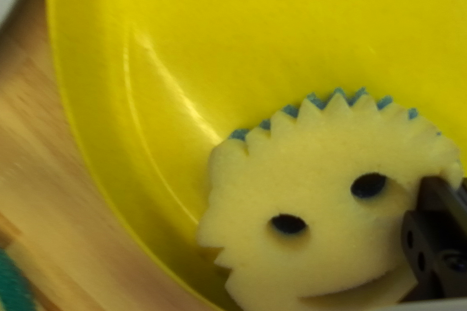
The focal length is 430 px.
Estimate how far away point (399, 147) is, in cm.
14.7
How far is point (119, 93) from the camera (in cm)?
18.6
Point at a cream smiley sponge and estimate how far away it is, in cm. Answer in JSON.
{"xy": [318, 173], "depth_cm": 15.4}
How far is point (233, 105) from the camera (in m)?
0.187
